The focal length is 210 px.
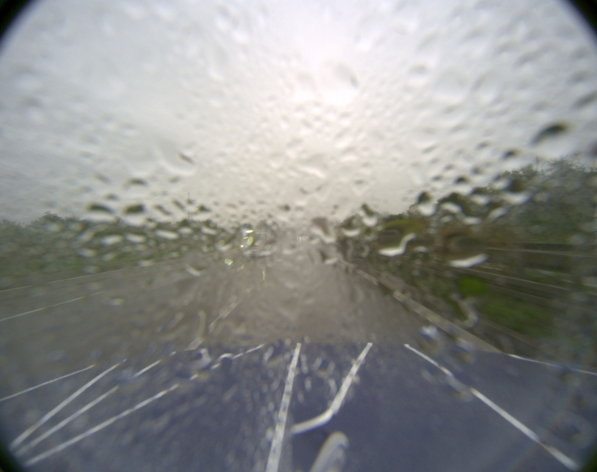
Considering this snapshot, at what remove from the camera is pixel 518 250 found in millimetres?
4758

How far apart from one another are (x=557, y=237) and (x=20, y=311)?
122 ft

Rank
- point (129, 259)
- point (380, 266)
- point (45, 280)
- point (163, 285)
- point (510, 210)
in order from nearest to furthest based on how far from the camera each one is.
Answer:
point (163, 285) < point (380, 266) < point (45, 280) < point (129, 259) < point (510, 210)

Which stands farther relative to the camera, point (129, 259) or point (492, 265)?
point (129, 259)

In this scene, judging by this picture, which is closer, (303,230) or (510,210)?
(303,230)

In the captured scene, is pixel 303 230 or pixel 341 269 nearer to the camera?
pixel 341 269

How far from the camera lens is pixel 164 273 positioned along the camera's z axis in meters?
10.5

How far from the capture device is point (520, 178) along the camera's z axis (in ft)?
99.5

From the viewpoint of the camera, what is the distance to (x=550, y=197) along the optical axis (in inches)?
1002

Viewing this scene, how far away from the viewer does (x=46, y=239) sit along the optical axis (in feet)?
49.4

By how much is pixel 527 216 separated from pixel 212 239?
5034cm

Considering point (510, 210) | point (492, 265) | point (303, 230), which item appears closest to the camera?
point (492, 265)

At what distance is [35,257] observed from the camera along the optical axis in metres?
13.4

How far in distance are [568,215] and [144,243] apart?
47.2 metres

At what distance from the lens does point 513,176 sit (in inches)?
1284

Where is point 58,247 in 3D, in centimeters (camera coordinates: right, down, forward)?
(-1758, 64, 1527)

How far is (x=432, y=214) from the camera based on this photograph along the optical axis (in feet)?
163

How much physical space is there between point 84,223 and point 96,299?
106 m

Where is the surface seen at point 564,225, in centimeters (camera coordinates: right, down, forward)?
(2767, -129, 2188)

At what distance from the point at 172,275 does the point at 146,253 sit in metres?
17.3

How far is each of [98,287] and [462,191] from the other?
53.6 m

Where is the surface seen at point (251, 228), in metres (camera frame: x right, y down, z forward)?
(-17.43, -3.72, 76.45)

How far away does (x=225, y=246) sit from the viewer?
4281cm
